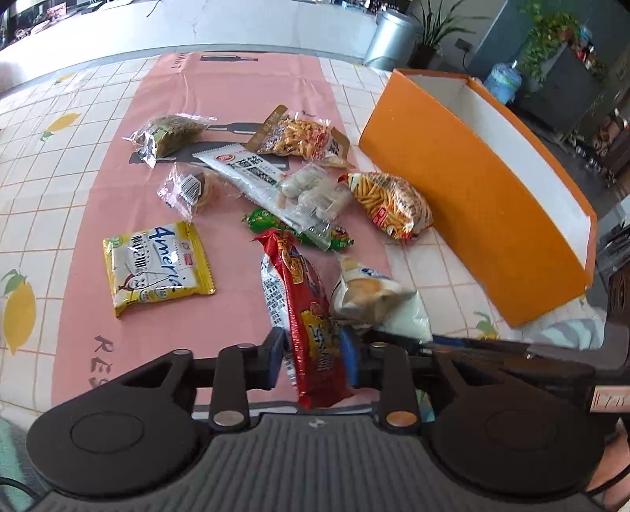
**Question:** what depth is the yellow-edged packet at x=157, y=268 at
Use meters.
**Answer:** Approx. 0.199 meters

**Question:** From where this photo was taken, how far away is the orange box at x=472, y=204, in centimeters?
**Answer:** Approx. 25.8 centimeters

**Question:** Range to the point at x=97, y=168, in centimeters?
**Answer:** Approx. 23.8 centimeters

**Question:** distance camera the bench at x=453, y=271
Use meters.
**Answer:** Approx. 0.291 meters

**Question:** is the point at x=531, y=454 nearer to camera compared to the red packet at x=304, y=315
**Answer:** Yes

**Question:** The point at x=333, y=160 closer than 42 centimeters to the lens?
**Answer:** Yes

